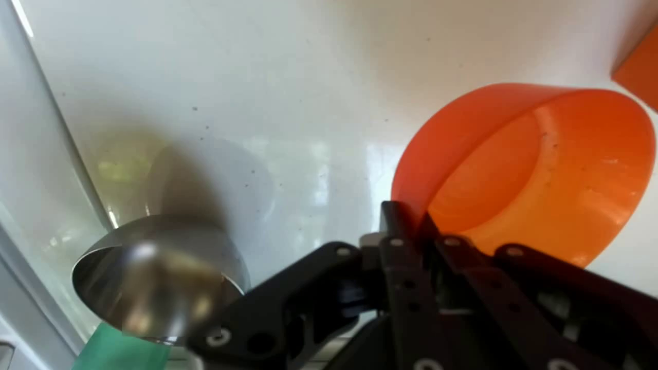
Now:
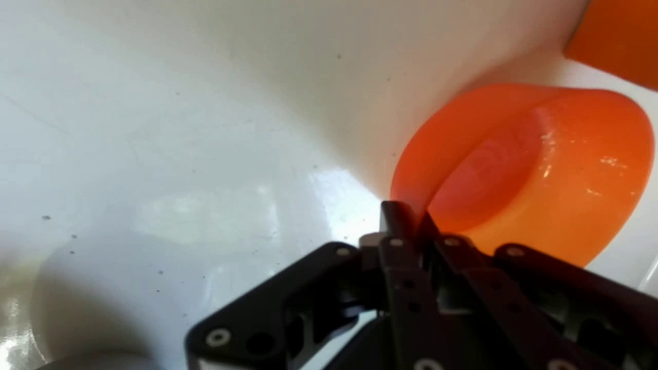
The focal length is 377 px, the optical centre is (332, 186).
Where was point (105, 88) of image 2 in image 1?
[263, 26]
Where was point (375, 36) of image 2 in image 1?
[461, 30]
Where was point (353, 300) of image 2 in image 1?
on the gripper
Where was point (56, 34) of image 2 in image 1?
out of view
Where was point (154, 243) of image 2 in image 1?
[257, 147]
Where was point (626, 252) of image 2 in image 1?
[638, 273]
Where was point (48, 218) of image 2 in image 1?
[196, 109]
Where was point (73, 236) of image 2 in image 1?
[206, 127]
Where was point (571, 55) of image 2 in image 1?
[615, 78]
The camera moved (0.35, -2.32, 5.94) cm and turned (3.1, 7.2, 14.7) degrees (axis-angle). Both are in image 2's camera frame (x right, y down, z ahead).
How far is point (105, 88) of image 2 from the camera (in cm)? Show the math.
In image 1: (263, 26)
Lens distortion: small
Corrected for the turn = (263, 26) rotated by (-3.1, -7.2, -14.7) degrees = (178, 73)
Shift in x = 178 - 105 = 73 px
Pixels from centre = 178 - 332 = -154 px
Depth = (focal length · move right - pixels from centre · move ahead) / shift = (377 · 0.35 - (-154) · 5.94) / 73 = (131.95 - (-914.76)) / 73 = 1046.71 / 73 = 14.3 cm
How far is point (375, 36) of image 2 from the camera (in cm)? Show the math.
In image 1: (461, 30)
Lens distortion: small
Corrected for the turn = (461, 30) rotated by (-3.1, -7.2, -14.7) degrees = (370, 37)
Shift in x = 370 - 375 = -5 px, too small to triangulate
Depth by eye ≈ 15.8 cm
